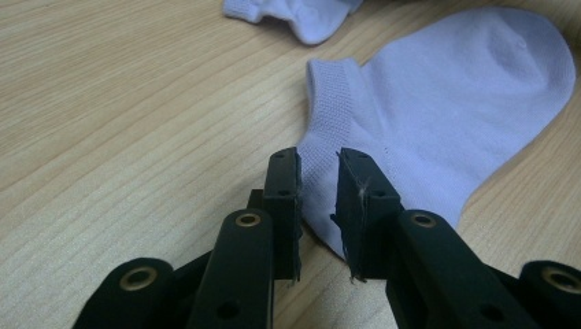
[request] please estimate depth for the worktop at (x=124, y=124)
Give it in meters.
[reply] Close to 0.130 m.
[request] Check if pixel (x=29, y=273) is closer to camera than pixel (x=378, y=214). (Y/N)
[reply] N.
[request] Out of pixel (x=391, y=59) and pixel (x=178, y=126), which is closer in?
[reply] Pixel (x=178, y=126) is in front.
[request] Can you see whether pixel (x=200, y=248) or pixel (x=81, y=76) is farther from the camera?
[reply] I think pixel (x=81, y=76).
[request] camera to pixel (x=50, y=117) distance pls
Give it in meters.
[reply] Roughly 0.127 m from the viewpoint.
